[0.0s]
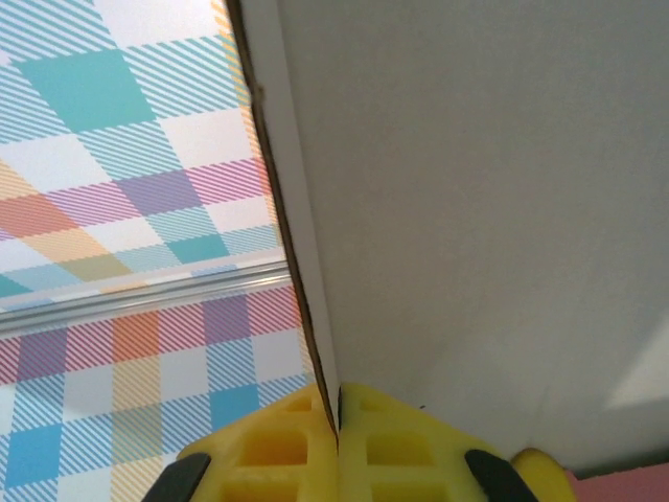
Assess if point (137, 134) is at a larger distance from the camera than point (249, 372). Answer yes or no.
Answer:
No.
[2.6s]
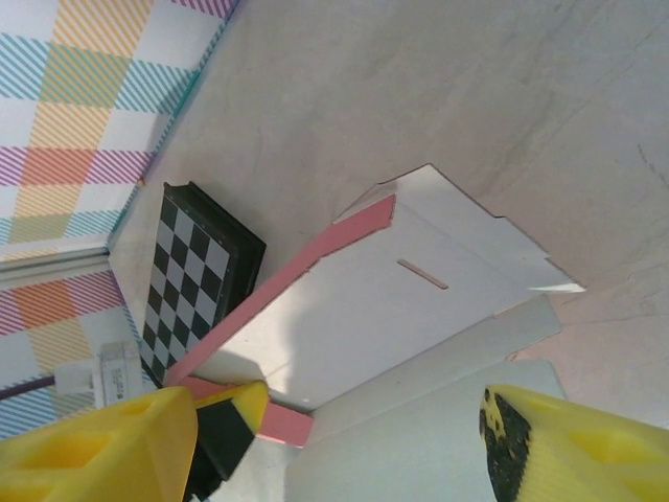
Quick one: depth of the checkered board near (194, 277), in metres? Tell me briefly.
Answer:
Around 0.567 meters.
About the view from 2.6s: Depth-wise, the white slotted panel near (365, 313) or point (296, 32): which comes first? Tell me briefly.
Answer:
Should be the white slotted panel near (365, 313).
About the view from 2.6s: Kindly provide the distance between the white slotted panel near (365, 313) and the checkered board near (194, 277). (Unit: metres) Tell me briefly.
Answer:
I get 0.376 meters.
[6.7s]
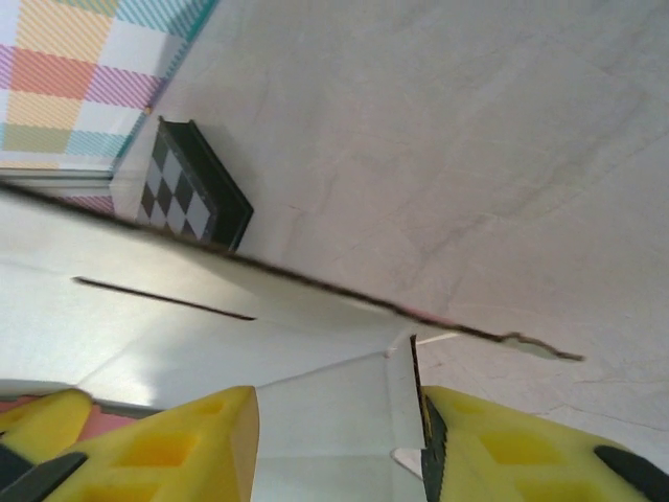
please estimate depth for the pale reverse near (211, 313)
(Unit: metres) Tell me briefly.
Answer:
The depth is 0.098 meters.
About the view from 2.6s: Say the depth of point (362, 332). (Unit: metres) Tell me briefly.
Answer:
It's 0.270 meters away.
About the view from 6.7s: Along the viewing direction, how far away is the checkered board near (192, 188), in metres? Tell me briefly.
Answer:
Close to 0.461 meters.
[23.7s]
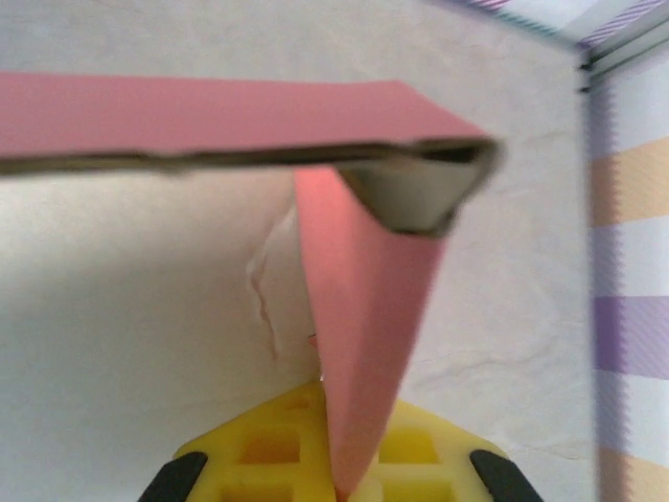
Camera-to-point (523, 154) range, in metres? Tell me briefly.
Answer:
Roughly 0.428 meters from the viewpoint.
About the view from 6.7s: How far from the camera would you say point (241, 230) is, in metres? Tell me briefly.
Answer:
I'd say 0.463 meters.
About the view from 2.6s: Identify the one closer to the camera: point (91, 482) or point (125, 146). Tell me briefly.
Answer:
Point (91, 482) is in front.
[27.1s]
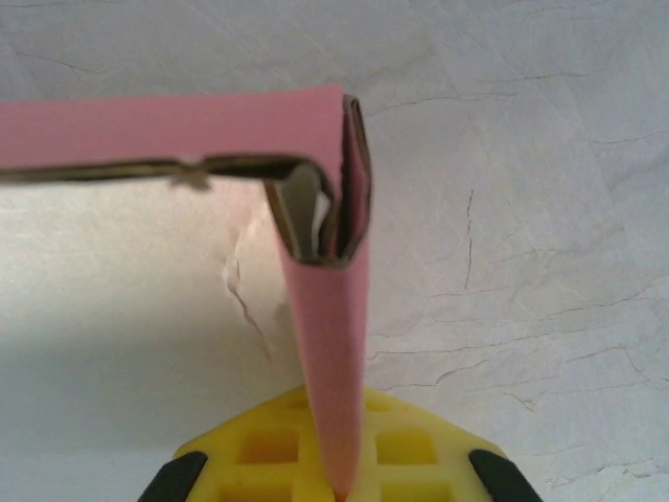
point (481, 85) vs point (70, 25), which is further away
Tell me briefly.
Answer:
Point (481, 85).
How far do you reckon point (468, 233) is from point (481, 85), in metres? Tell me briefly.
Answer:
The distance is about 0.069 meters.
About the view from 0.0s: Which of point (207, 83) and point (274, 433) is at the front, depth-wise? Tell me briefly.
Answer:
Point (274, 433), by the look of it.
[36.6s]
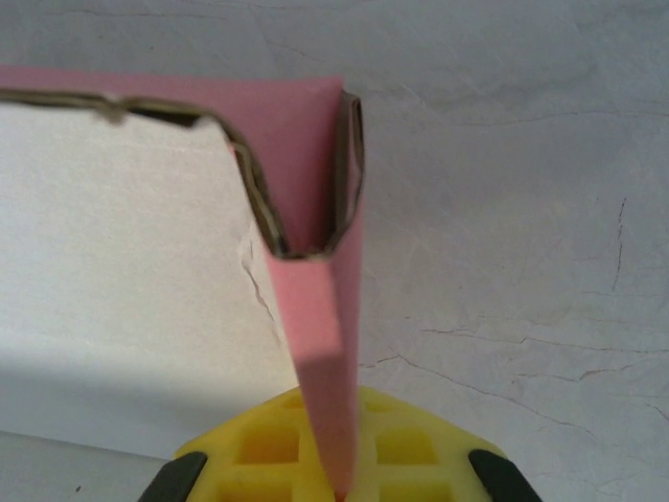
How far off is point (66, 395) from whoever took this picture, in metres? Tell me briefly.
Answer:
Approximately 0.162 meters.
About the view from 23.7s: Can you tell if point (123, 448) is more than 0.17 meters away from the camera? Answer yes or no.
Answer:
Yes.
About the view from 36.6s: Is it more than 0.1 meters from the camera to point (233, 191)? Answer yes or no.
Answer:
Yes.
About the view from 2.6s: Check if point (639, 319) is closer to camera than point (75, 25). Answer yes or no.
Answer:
Yes.
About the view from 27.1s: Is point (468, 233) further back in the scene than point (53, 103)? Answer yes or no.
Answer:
Yes.
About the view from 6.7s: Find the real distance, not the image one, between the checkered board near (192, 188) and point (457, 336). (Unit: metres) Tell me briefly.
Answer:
I'd say 0.326 meters.
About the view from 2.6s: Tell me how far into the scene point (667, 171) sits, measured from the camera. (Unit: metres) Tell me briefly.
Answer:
0.259 meters or so.
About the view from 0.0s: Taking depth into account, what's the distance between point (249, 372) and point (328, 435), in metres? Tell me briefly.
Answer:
Around 0.730 meters.
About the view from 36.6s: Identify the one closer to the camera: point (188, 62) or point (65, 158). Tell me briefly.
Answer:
It looks like point (65, 158) is nearer.
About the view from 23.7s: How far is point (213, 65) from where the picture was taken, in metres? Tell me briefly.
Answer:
Close to 0.322 meters.
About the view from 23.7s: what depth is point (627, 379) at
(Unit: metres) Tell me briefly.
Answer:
I'd say 0.464 meters.
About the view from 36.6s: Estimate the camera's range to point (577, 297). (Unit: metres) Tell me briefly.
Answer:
0.197 meters, roughly.
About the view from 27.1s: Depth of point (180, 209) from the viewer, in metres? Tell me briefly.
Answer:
Close to 0.158 meters.
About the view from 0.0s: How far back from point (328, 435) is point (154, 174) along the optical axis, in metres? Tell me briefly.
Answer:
It's 0.440 meters deeper.
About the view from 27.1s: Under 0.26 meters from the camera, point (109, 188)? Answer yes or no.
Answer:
Yes.
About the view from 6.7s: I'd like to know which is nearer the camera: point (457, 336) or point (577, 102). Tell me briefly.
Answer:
Point (577, 102) is closest.
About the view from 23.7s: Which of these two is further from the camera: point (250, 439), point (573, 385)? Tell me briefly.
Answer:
Point (573, 385) is deeper.
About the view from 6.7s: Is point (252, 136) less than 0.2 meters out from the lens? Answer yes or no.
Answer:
No.
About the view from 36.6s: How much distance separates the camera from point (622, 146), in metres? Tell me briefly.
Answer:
Point (622, 146) sits about 0.204 meters away.
